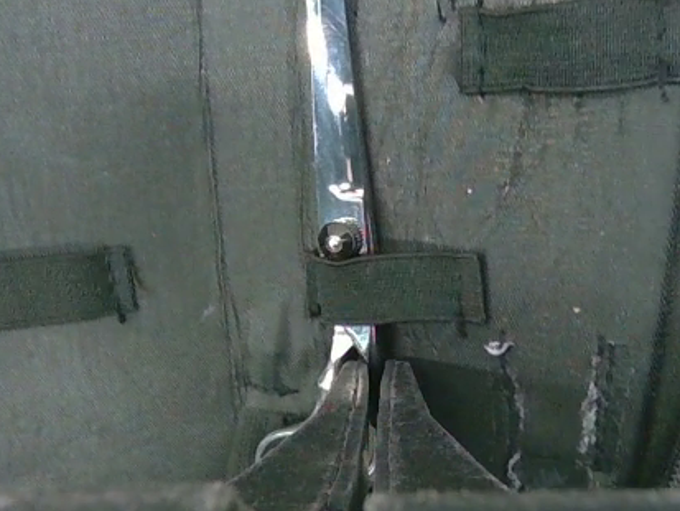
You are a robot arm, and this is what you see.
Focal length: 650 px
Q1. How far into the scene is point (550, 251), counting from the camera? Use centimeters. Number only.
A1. 12.5

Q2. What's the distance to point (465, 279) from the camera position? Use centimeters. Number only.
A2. 13.3

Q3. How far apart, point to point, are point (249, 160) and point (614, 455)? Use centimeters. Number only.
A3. 10.2

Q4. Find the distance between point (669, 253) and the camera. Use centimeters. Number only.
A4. 11.4

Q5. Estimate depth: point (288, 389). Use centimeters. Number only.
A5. 15.9

